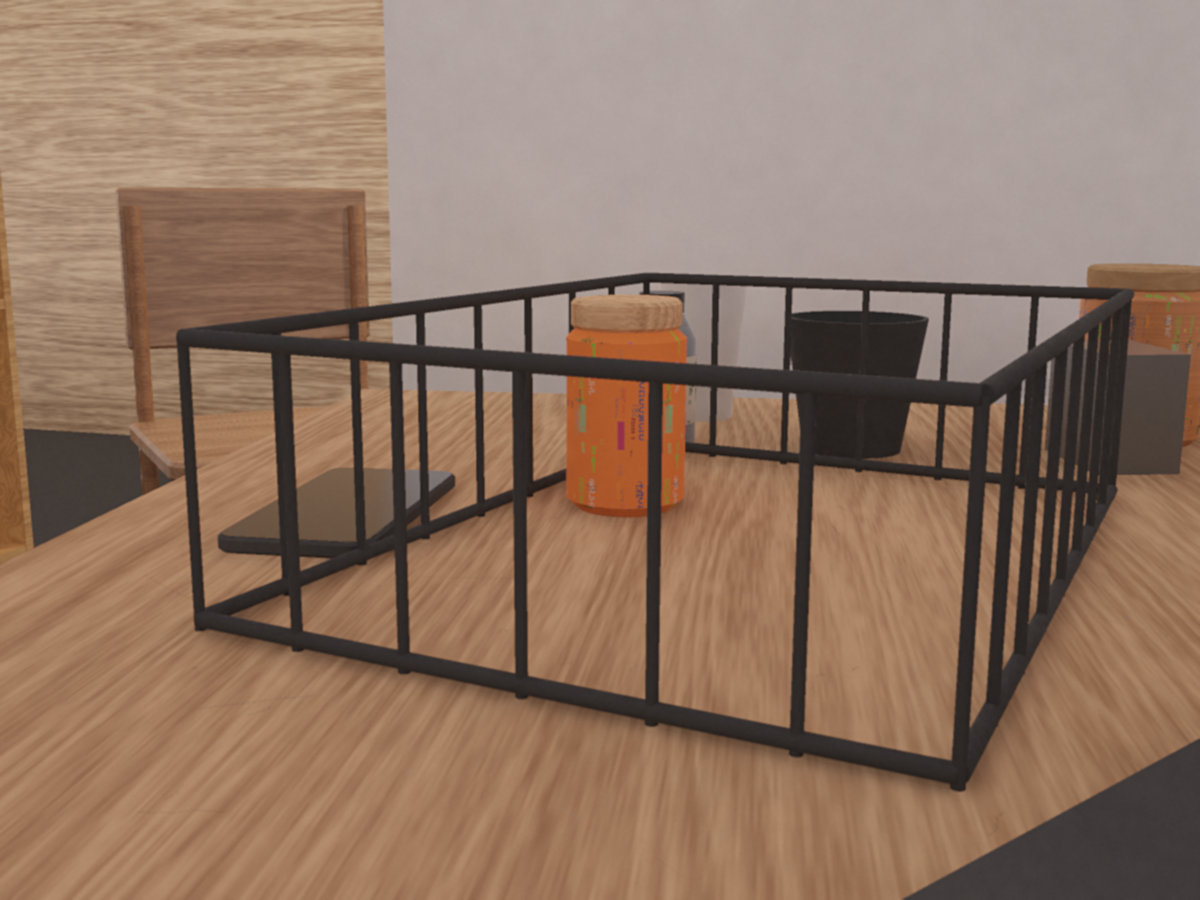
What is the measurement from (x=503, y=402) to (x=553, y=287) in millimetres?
327

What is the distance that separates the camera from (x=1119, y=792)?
0.329 metres

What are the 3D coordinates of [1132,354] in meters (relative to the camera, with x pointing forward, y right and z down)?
(0.747, 0.312, -0.056)

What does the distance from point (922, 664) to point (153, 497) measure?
0.436 m

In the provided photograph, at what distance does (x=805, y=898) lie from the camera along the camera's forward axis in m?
0.301

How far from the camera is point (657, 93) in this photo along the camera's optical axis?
44.54 inches

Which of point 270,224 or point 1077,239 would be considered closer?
point 1077,239

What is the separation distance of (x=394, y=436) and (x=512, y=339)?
77.4cm

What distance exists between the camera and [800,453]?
36.0 cm

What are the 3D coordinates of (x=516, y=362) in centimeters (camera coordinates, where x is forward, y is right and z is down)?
(39.6, -2.6, -2.7)

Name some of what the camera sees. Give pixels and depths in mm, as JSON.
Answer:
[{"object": "jar", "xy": [622, 406], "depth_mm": 638}]

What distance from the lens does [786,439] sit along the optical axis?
0.783m

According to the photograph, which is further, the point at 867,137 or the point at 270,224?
the point at 270,224

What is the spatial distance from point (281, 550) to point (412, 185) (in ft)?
2.341

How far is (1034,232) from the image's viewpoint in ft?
3.654

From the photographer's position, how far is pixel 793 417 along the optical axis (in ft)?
3.123

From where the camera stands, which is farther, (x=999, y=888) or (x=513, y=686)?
(x=513, y=686)

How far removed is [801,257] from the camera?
1.143 meters
